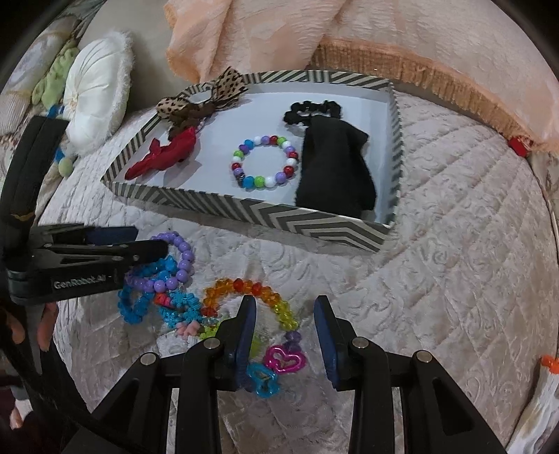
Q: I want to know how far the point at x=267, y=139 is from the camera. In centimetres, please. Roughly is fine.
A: 20 centimetres
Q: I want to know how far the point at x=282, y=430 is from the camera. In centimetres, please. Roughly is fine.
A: 9 centimetres
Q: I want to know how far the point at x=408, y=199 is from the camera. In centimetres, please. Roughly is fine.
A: 15 centimetres
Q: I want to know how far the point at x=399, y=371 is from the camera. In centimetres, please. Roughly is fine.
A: 6 centimetres
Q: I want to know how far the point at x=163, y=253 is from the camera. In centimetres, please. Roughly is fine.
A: 16 centimetres
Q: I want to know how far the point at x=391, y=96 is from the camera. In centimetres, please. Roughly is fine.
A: 18 centimetres
